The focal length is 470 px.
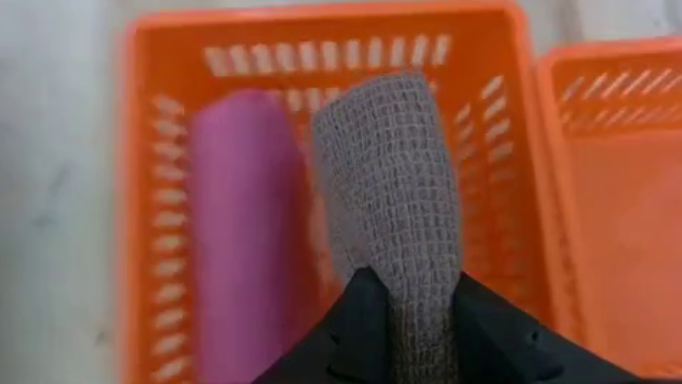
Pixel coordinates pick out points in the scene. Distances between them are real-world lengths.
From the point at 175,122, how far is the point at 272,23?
1.63 inches

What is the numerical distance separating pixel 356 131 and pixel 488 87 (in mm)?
59

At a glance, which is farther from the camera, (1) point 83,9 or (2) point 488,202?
(1) point 83,9

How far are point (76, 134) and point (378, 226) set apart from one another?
0.144 metres

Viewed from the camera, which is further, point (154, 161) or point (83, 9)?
point (83, 9)

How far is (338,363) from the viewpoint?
0.062m

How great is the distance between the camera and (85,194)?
181 millimetres

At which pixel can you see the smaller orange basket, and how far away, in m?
(481,38), 0.138 m

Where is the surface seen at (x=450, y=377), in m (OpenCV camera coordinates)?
(0.020, 0.034, 0.084)

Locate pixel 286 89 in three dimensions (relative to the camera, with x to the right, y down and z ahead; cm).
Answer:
(-1.8, -3.3, 15.4)

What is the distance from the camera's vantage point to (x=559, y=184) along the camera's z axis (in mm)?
121

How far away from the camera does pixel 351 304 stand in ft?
0.274

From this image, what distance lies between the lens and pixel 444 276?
9.0 cm

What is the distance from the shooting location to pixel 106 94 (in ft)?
0.620

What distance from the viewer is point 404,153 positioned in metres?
0.101

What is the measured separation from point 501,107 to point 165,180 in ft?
0.331

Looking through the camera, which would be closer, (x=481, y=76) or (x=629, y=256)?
(x=481, y=76)

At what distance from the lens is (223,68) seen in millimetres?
144
